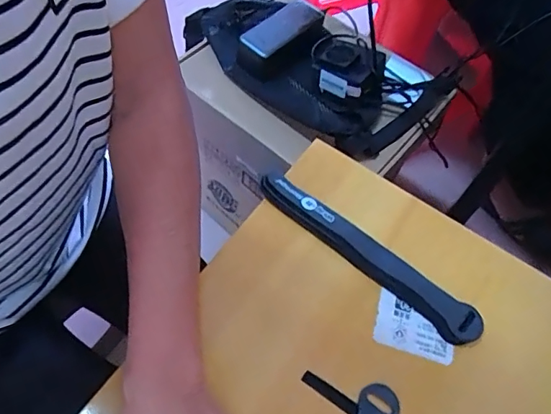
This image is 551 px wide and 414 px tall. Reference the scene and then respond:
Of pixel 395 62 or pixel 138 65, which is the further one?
pixel 395 62

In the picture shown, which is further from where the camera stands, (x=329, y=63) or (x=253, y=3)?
(x=253, y=3)

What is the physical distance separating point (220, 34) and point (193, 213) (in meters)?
0.427

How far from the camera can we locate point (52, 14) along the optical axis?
9.86 inches

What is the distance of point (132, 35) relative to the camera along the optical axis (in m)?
0.325

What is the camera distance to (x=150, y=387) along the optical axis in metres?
0.290

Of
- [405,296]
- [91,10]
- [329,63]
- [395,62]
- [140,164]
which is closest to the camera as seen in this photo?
[91,10]

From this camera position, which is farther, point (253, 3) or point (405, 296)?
point (253, 3)

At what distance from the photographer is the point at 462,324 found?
36.7 cm

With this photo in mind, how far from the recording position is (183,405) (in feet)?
0.976

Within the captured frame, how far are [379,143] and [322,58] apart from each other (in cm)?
13.6

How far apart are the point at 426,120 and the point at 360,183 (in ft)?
0.880

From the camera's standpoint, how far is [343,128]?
0.655 m

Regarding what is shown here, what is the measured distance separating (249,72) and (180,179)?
15.52 inches

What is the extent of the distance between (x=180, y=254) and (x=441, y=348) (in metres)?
0.203

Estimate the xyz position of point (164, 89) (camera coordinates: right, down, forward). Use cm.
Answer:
(-7.8, -8.3, 33.8)

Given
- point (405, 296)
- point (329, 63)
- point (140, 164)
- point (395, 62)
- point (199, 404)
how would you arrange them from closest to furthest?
point (199, 404), point (140, 164), point (405, 296), point (329, 63), point (395, 62)

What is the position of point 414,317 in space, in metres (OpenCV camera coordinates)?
(0.105, 0.083, 0.375)

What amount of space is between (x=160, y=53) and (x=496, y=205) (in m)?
0.854

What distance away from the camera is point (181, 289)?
323 millimetres

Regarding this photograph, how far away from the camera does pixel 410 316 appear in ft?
1.232

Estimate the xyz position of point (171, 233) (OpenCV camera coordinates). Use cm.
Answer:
(-7.0, 1.8, 32.8)

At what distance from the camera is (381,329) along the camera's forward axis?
37.0 cm
